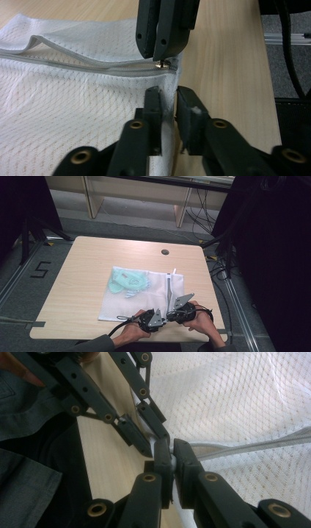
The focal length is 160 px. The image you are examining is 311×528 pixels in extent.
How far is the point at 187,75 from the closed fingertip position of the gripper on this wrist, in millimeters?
39

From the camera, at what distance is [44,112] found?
14.1cm

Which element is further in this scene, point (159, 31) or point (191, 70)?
point (191, 70)

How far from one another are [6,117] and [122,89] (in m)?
0.112

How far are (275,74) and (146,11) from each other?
0.967 m

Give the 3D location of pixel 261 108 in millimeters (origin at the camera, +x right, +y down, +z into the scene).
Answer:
(77, 15, 115)

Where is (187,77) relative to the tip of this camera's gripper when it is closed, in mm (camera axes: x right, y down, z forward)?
(18, -16, 26)

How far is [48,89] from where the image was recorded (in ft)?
0.507

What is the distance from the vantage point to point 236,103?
12.0cm

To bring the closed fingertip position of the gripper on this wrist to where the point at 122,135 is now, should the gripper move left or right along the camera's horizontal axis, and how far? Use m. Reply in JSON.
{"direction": "left", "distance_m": 0.021}

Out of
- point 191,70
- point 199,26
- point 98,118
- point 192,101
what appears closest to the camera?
point 192,101

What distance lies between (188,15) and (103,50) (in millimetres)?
118

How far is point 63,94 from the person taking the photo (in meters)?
0.146

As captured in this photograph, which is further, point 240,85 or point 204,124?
point 240,85

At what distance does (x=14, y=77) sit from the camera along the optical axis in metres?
0.171

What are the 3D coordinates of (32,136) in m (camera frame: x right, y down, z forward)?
(-0.098, 0.039, 0.126)

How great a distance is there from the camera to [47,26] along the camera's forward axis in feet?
0.719

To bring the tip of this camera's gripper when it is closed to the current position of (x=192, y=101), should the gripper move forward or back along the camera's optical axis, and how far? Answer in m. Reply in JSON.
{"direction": "back", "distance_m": 0.038}

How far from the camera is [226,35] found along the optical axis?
16.3 centimetres

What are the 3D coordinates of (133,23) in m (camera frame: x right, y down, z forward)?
(-0.027, -0.078, 0.193)

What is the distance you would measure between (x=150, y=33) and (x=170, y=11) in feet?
0.057

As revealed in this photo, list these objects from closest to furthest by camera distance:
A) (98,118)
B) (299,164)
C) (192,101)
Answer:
(299,164) < (192,101) < (98,118)

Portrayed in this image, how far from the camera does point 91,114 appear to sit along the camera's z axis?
0.124 meters

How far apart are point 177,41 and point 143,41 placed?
0.020m

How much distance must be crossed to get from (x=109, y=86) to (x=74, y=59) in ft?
0.227

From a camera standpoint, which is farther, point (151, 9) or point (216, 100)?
point (216, 100)

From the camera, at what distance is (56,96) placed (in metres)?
0.146
